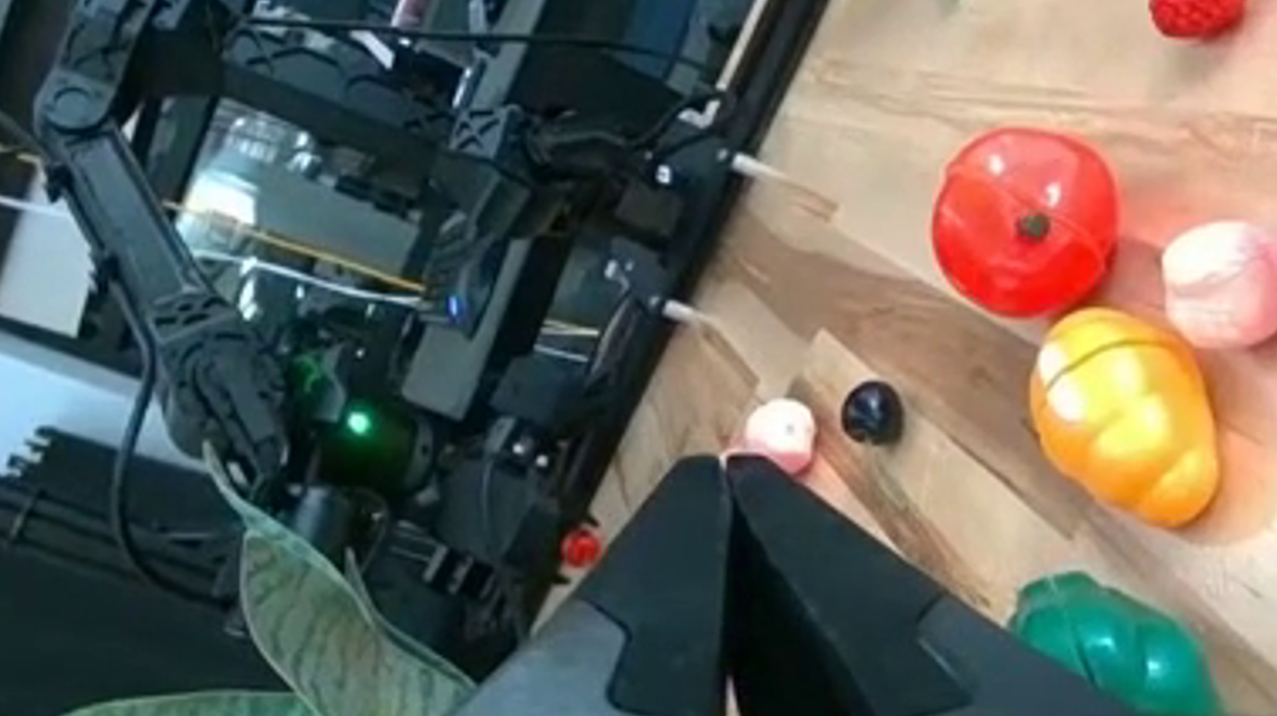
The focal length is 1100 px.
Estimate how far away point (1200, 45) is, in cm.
35.2
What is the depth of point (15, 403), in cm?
349.2
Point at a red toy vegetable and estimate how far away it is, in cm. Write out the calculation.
Position in the image: (1025, 221)
Endpoints: (1025, 130), (1025, 315)
Size in pixels = 315 − 130 = 185 px
Physical size ≈ 5.9 cm
Depth = focal length × physical size ÷ size in pixels = 1100 × 5.9 ÷ 185 = 35.1 cm
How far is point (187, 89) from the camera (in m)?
0.637
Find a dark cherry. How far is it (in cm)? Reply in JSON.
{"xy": [873, 417], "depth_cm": 42.6}
